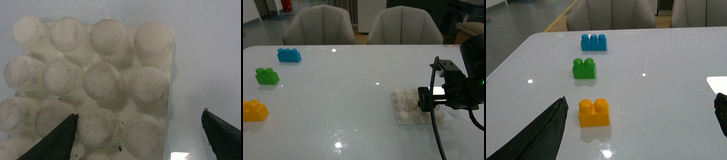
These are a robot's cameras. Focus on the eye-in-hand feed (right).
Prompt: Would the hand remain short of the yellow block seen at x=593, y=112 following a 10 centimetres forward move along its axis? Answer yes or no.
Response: yes

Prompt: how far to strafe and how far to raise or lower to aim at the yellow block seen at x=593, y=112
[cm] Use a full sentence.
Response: To aim the arm at the yellow block seen at x=593, y=112, jog it 6.0 centimetres to the left and 21.7 centimetres down.

